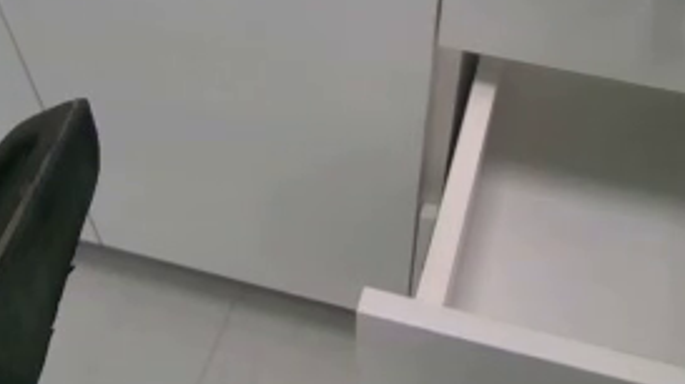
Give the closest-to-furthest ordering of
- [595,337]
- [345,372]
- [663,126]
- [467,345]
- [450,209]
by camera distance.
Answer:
[467,345], [450,209], [595,337], [663,126], [345,372]

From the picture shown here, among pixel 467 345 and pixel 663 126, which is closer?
pixel 467 345

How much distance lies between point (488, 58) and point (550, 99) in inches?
7.09

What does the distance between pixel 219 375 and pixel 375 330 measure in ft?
1.85

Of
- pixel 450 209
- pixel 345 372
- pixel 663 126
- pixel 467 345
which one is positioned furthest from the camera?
pixel 345 372

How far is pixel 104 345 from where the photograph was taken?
1019 mm

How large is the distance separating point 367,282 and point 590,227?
9.88 inches

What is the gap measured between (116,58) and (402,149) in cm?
25.4

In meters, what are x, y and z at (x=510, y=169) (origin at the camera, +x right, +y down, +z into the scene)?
(0.149, -0.020, 0.750)

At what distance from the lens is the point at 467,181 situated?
57.0cm

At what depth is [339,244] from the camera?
2.722ft

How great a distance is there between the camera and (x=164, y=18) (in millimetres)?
651

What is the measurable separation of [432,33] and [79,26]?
0.978 feet

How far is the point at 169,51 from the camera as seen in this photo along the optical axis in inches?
26.69

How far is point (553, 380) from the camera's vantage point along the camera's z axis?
46.9cm

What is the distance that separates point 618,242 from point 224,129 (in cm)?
35.3

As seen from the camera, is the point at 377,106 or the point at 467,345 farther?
the point at 377,106

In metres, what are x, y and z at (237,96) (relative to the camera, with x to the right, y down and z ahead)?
(-0.090, -0.080, 0.701)

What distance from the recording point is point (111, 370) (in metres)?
1.00

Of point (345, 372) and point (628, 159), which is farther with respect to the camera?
point (345, 372)

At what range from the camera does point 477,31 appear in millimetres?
580

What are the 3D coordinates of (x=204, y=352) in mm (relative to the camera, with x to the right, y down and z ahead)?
(-169, 193, 1014)

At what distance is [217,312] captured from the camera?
1.04 meters
